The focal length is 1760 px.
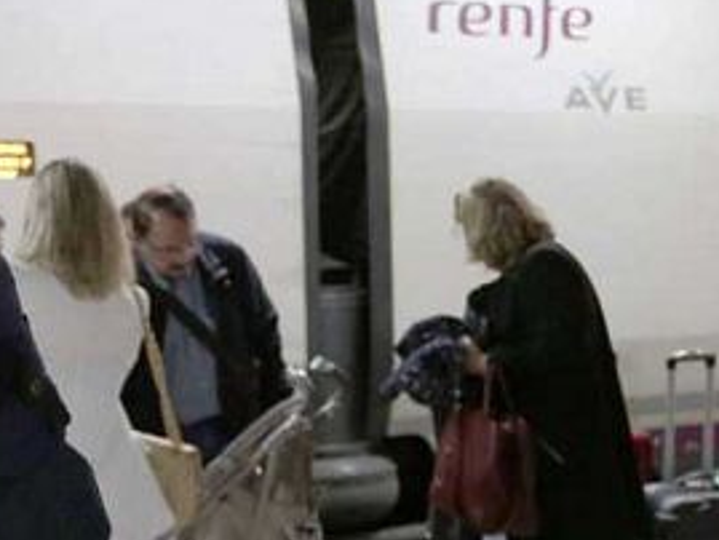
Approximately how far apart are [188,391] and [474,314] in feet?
2.88

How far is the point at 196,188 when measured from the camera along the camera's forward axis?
636 cm

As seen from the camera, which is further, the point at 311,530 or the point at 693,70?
the point at 693,70

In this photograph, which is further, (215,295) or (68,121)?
(68,121)

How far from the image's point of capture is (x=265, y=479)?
4.20 meters

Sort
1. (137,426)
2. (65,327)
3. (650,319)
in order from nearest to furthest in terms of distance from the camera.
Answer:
1. (65,327)
2. (137,426)
3. (650,319)

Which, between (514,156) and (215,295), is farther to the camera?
(514,156)

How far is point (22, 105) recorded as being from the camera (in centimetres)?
600

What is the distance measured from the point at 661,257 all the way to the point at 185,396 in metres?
3.04

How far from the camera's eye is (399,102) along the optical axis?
6.78 meters

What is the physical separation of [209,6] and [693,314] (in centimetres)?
256

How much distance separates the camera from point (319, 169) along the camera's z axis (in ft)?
22.9

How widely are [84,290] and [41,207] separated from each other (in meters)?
0.21

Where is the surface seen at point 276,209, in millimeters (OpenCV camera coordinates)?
(-307, -222, 6524)

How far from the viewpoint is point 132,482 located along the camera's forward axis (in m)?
3.94

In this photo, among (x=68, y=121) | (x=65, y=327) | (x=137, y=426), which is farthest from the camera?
(x=68, y=121)

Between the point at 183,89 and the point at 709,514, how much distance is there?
8.05 ft

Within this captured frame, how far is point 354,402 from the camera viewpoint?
22.5ft

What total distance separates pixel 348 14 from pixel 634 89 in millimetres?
1271

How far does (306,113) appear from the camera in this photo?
6578 mm

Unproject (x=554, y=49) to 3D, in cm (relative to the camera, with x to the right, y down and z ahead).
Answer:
(78, -89, 714)

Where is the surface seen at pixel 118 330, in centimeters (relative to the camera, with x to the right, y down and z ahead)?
(-53, 13, 389)

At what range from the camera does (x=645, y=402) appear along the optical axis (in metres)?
7.50
